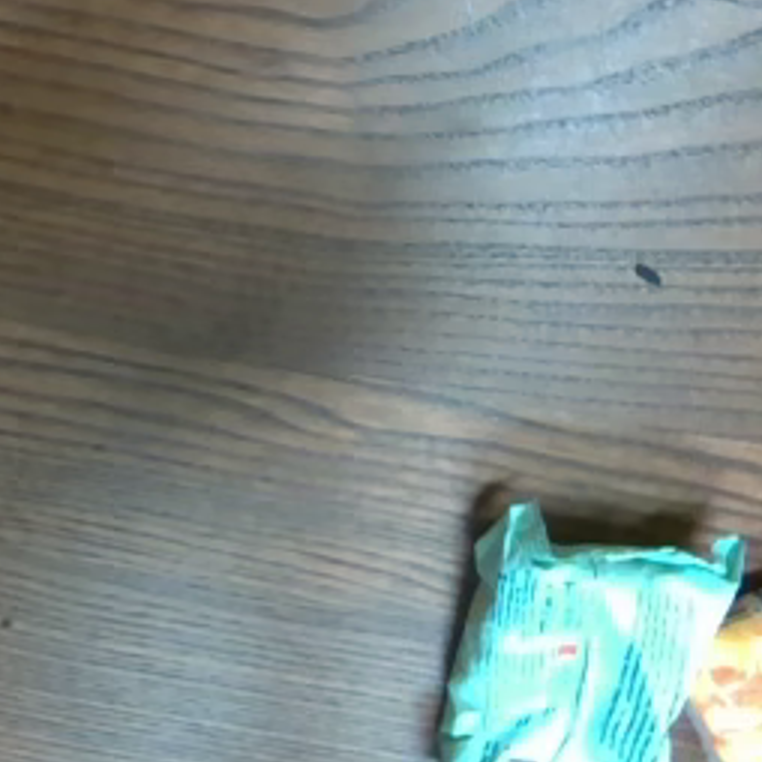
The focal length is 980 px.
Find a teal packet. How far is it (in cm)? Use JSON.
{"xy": [589, 616], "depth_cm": 26.8}
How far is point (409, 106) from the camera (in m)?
0.264
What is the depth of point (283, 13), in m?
0.258
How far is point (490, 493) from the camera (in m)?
0.290
